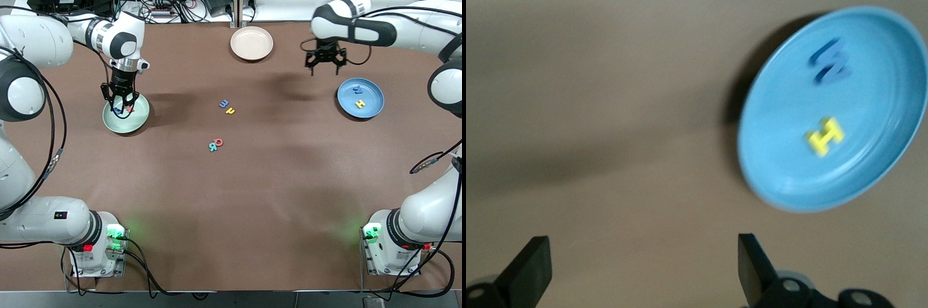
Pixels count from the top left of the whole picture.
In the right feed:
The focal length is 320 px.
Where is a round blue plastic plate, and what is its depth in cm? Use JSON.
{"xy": [862, 179], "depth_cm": 33.5}
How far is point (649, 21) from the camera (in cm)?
24.9
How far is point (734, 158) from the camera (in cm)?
31.2
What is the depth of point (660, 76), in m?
0.27
